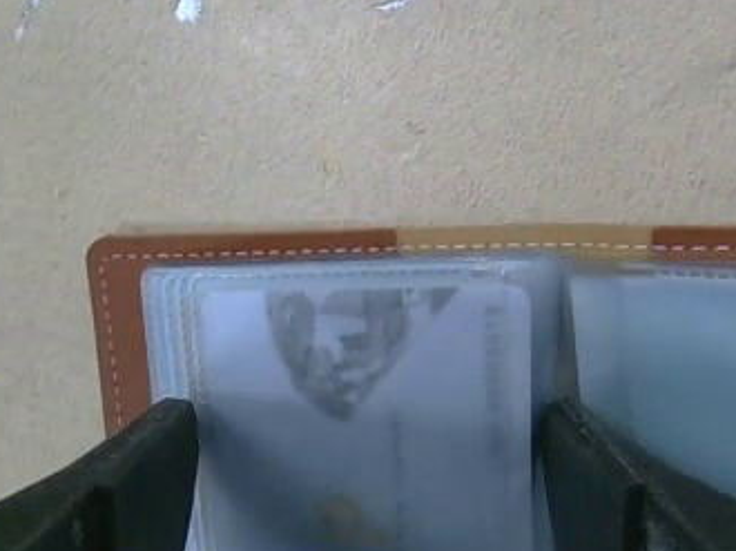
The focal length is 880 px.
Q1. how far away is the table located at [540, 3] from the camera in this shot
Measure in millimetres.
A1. 141 mm

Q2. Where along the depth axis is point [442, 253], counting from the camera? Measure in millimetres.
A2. 152 mm

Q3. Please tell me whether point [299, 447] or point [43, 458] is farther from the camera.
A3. Point [43, 458]

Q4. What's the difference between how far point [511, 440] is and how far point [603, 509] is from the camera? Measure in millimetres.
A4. 28 mm

